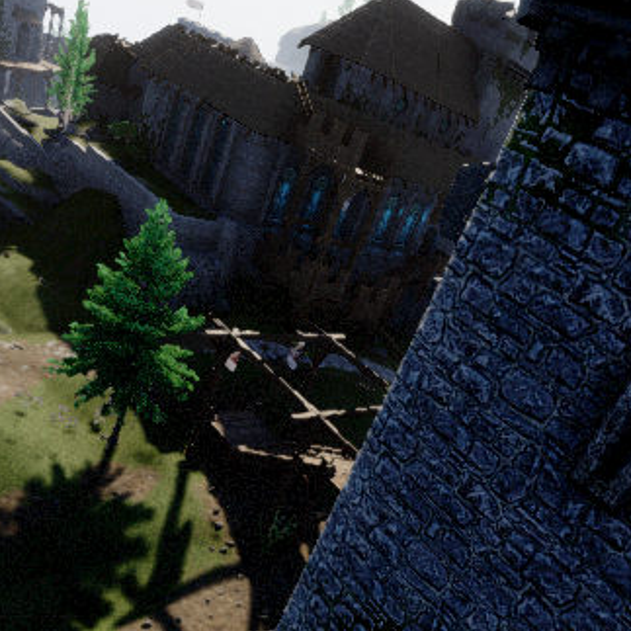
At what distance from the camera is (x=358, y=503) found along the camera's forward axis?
11.7 m

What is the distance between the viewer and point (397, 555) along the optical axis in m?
11.0

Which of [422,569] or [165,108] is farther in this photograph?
[165,108]

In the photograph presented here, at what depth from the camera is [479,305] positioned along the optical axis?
10.1 meters

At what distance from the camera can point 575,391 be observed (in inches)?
348

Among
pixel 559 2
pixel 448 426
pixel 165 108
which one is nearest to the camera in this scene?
pixel 559 2

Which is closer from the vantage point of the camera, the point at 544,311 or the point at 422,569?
the point at 544,311

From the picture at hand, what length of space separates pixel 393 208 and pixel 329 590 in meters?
43.3

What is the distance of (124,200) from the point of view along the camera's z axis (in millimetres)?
44570

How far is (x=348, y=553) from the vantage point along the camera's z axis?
11845mm

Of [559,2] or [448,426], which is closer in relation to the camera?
[559,2]

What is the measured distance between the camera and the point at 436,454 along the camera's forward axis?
413 inches

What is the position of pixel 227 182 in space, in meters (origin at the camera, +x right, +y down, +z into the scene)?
(-5.77, -8.47, 43.86)

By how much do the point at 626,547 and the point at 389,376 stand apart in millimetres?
38495

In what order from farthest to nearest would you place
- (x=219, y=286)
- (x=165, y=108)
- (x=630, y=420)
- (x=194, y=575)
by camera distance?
(x=165, y=108) > (x=219, y=286) > (x=194, y=575) > (x=630, y=420)

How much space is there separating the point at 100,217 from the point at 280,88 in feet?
48.4

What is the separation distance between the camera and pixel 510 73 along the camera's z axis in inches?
2275

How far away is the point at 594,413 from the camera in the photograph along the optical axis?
860 cm

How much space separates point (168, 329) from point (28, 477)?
8051mm

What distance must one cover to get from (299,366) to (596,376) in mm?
31016

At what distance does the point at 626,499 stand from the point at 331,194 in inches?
1460

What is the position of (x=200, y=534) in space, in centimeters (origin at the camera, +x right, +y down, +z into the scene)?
(-462, 886, 2425)

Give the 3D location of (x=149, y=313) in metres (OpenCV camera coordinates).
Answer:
(-6.63, 0.10, 25.71)
